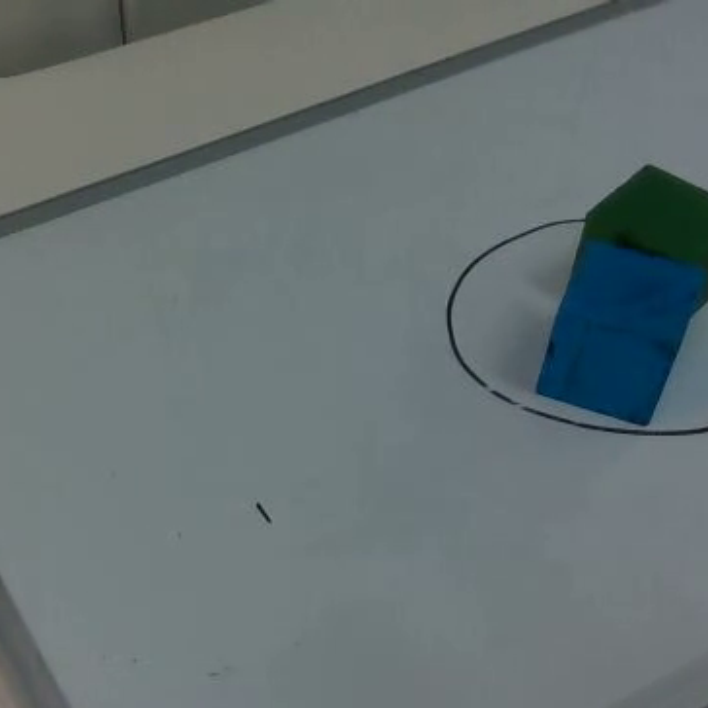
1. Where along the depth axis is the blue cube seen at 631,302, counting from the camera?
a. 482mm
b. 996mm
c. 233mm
a.
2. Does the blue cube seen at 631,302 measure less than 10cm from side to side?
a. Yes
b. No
a.
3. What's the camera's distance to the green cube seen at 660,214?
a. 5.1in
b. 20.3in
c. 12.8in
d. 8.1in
b.
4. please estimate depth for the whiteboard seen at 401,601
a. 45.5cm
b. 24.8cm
a.
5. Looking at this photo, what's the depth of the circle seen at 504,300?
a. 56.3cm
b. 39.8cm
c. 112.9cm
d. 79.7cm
a.
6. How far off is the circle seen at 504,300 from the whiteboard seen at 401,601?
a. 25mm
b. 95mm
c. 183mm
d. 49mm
c.
